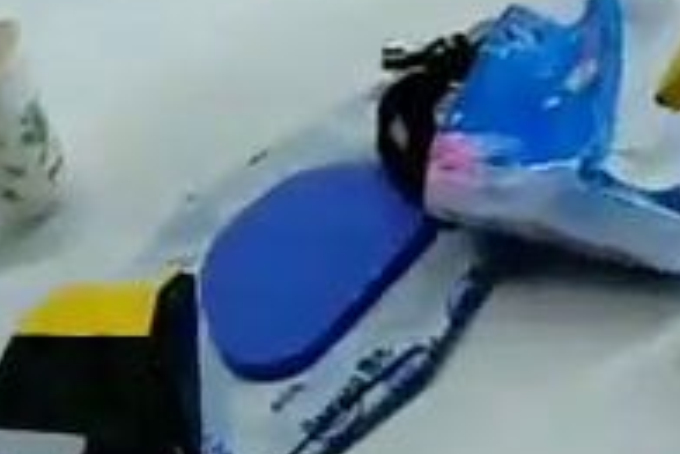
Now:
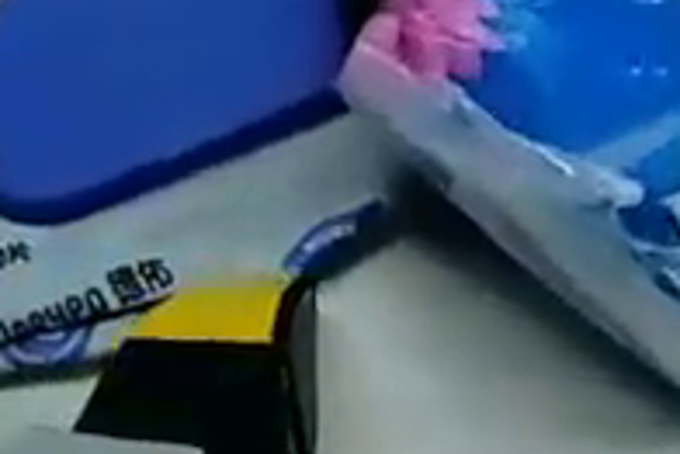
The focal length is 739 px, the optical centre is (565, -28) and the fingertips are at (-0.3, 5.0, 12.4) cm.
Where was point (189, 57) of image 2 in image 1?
[337, 248]
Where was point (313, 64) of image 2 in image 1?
[405, 216]
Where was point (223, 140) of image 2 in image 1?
[381, 275]
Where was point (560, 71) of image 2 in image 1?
[526, 150]
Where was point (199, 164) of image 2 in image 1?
[376, 293]
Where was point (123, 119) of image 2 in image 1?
[320, 293]
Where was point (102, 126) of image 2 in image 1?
[311, 302]
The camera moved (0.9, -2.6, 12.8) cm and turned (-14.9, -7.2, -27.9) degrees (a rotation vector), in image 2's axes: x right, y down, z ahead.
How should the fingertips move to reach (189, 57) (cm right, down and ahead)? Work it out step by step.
Match in image 1: (337, 248)
Lens distortion: large, but it mostly cancels out here
With the camera's turn undone = (337, 248) rotated by (14.9, 7.2, 27.9) degrees = (390, -59)
Shift in x = 390 - 189 = 201 px
Pixels from centre = 390 - 565 = -175 px
Depth = (focal length · move right - pixels from centre · move ahead) / shift = (739 · 0.9 - (-175) · 12.8) / 201 = (665.1 - (-2240)) / 201 = 2905.1 / 201 = 14.5 cm
Right of the camera ≈ -8.2 cm
Down from the camera ≈ 1.8 cm
Offset = (right, down, depth) - fingertips = (-8.2, 1.8, 14.5) - (-0.3, 5.0, 12.4) = (-7.9, -3.2, 2.1) cm
Would closing now pinch that exact spot? no
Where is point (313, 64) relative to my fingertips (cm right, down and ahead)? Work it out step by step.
Match in image 1: (405, 216)
Lens distortion: too large to triangulate
Estimated depth ≈ 15.7 cm
Right of the camera ≈ -5.6 cm
Down from the camera ≈ 2.0 cm
Offset = (right, down, depth) - fingertips = (-5.6, 2.0, 15.7) - (-0.3, 5.0, 12.4) = (-5.3, -3.0, 3.3) cm
Would closing now pinch that exact spot? no
